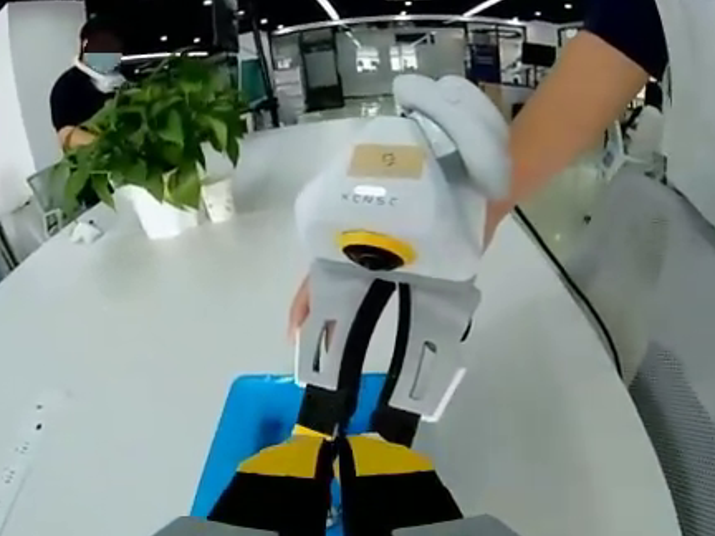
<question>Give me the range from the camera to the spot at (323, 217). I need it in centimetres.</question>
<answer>11.8</answer>
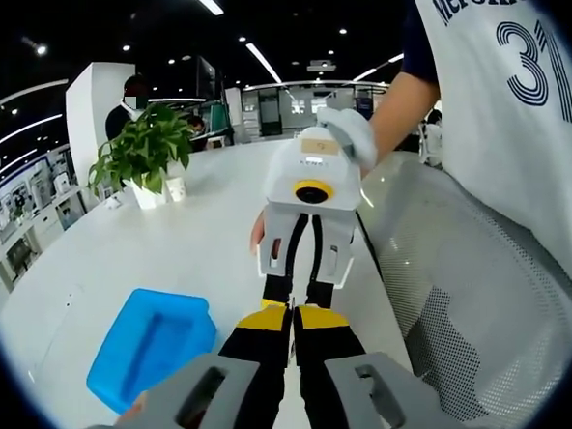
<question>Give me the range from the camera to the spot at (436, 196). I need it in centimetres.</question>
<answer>22.9</answer>
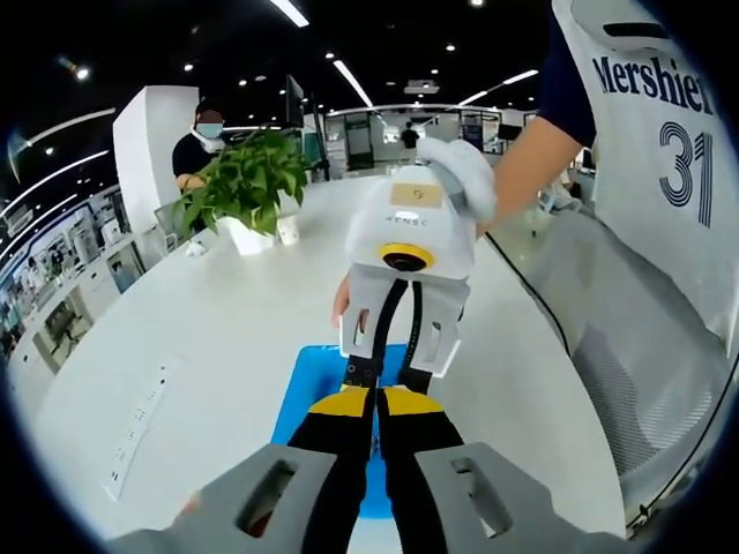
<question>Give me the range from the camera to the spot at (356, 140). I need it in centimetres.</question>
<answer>516.4</answer>
